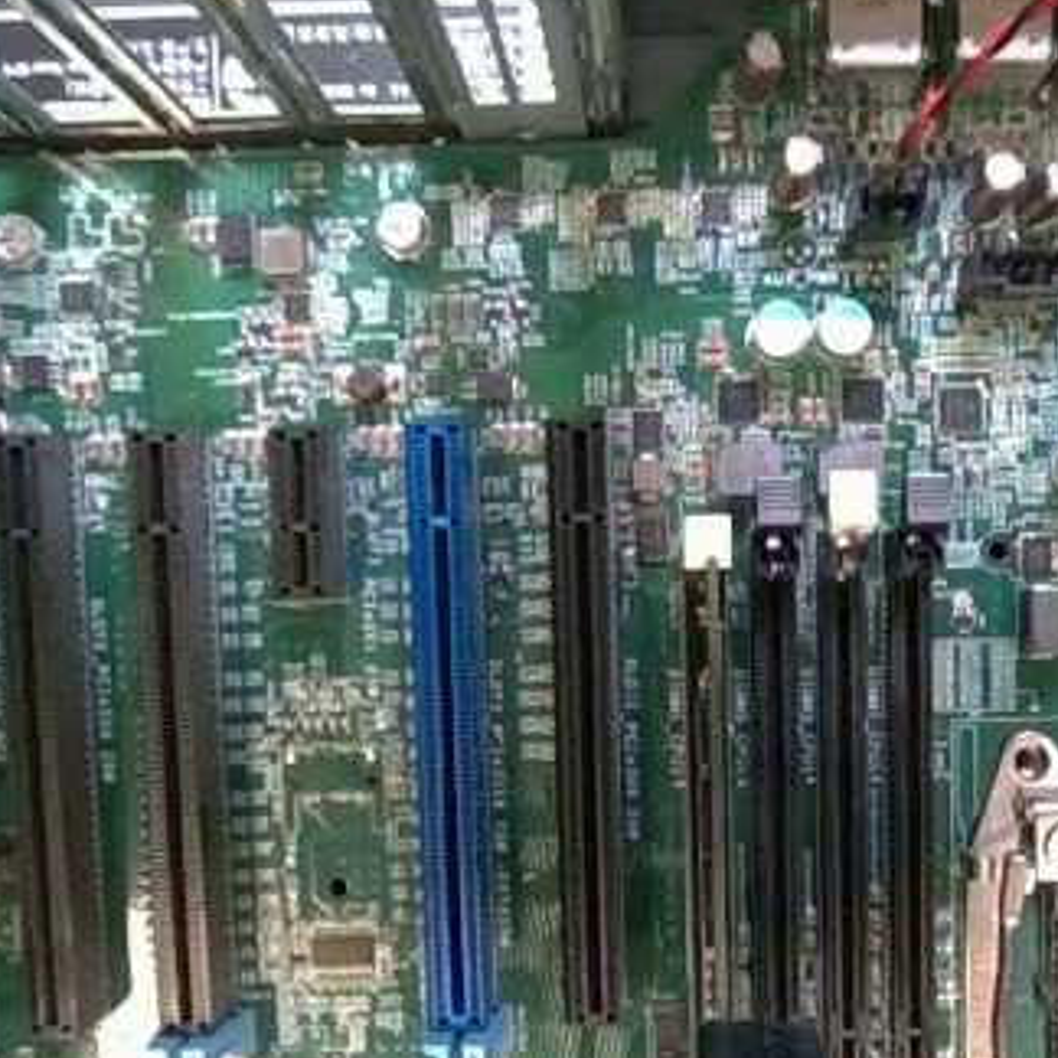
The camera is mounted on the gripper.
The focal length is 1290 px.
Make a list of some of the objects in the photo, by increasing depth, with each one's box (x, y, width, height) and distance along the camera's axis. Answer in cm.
1. white plastic connector: [826, 467, 56, 75], 17.8 cm
2. white plastic connector: [682, 513, 53, 58], 18.4 cm
3. blue PCIe slot: [405, 415, 91, 620], 18.9 cm
4. black PCIe slot: [127, 431, 111, 601], 19.0 cm
5. black RAM slot: [268, 428, 81, 173], 19.2 cm
6. black PCIe slot: [545, 418, 82, 604], 19.5 cm
7. black PCIe slot: [682, 568, 59, 454], 19.6 cm
8. black PCIe slot: [751, 529, 49, 493], 19.9 cm

